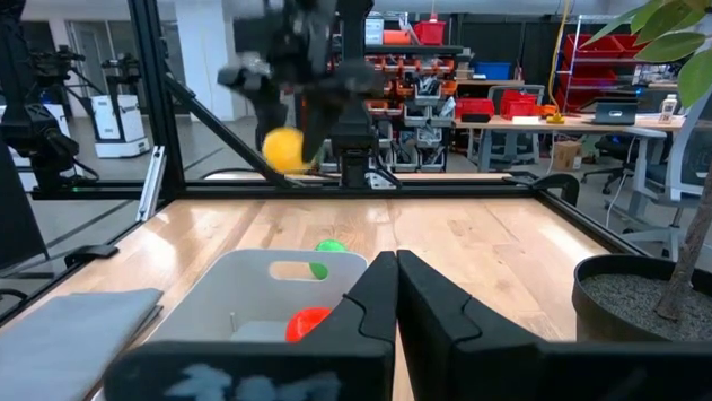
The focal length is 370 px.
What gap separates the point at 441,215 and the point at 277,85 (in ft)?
1.21

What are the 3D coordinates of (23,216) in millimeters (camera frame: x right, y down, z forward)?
(-1730, 82, 1890)

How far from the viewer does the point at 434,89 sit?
2.06 metres

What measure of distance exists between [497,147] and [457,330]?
2.93 metres

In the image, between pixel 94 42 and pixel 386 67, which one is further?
pixel 94 42

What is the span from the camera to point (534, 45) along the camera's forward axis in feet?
11.60

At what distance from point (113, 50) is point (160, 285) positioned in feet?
14.36

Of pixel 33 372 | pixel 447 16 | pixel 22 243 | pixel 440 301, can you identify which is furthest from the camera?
pixel 447 16

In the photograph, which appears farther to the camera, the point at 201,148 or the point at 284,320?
the point at 201,148

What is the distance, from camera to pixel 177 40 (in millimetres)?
4247

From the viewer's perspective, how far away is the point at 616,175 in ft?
9.69

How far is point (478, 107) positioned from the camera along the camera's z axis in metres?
2.23

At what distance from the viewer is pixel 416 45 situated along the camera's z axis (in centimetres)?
201.1

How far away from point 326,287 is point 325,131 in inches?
6.15

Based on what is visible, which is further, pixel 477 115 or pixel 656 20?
pixel 477 115

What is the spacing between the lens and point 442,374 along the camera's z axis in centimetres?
6.4

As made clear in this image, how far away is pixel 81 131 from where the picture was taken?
11.867ft

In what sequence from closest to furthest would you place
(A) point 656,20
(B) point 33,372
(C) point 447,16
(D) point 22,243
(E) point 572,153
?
(A) point 656,20 → (B) point 33,372 → (D) point 22,243 → (E) point 572,153 → (C) point 447,16

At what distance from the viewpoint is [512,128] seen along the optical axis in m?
2.11

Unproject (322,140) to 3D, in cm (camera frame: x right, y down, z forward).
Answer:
(-3.5, -6.1, 37.8)

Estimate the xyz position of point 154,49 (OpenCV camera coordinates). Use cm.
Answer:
(-34.7, -26.0, 62.7)

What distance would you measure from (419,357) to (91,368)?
33.2 cm

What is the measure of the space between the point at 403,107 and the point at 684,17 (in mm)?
1965
